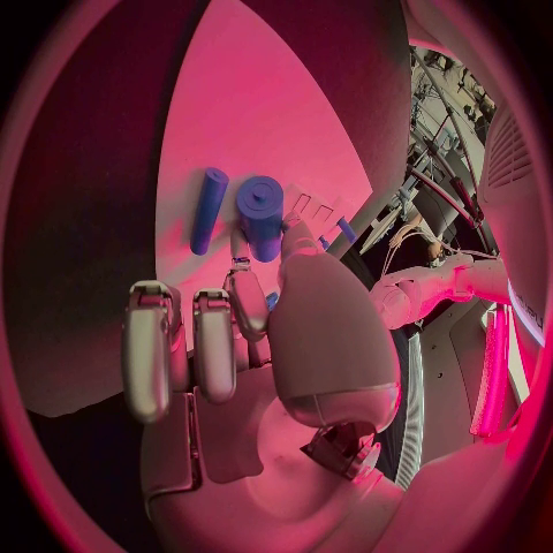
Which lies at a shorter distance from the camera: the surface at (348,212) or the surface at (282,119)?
The surface at (282,119)
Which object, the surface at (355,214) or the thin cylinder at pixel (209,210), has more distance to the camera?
The surface at (355,214)
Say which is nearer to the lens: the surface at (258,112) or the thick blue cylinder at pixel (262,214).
The surface at (258,112)
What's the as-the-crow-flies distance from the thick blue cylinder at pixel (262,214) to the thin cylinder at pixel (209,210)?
3.6 cm
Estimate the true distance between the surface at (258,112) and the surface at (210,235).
7.1 cm
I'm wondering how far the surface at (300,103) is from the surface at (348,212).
24.8 cm
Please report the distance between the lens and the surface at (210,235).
10.0 cm
